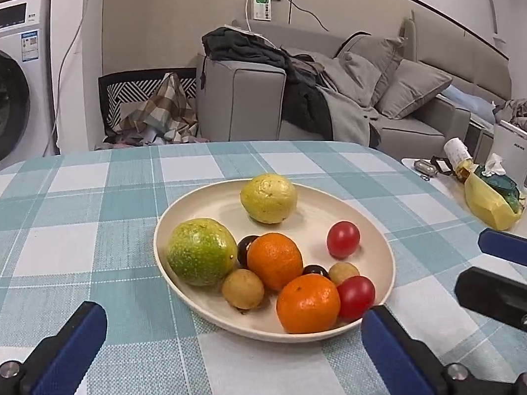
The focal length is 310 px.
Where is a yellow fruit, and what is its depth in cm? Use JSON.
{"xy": [268, 198], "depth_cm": 26.9}
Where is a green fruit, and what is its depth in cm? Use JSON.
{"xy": [201, 251], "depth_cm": 19.7}
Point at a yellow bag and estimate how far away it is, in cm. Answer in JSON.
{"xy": [490, 198], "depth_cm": 49.2}
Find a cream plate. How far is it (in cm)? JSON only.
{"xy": [305, 213], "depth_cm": 31.2}
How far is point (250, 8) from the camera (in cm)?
137.7
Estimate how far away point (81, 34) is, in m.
0.86
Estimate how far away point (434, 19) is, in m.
1.54
